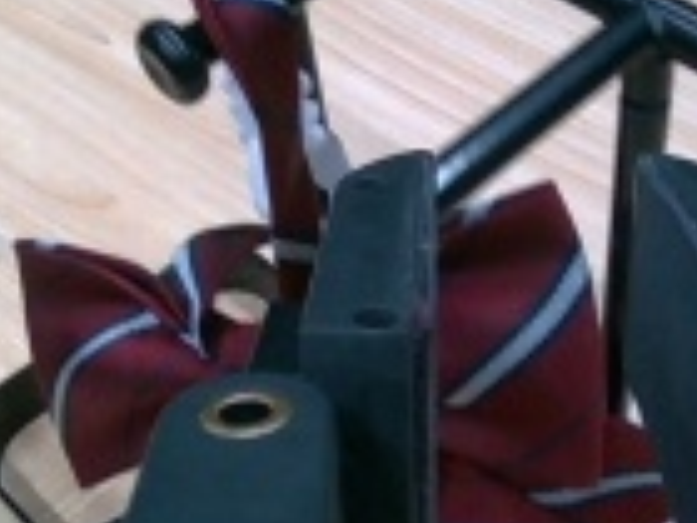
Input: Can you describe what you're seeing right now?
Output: I see a dark red striped tie or bow-like piece of fabric behind dark gripper parts, with black metal bars and a light wood-grain surface in the background.
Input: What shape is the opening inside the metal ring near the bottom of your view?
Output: Round, like an oval from this angle
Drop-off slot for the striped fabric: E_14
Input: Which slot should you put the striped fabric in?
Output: The striped fabric should go in slot E_14.
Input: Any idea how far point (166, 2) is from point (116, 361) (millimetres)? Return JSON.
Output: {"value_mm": 277}
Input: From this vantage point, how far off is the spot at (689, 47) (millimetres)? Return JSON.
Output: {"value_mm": 139}
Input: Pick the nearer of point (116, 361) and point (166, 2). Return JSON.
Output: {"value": "point (116, 361)"}
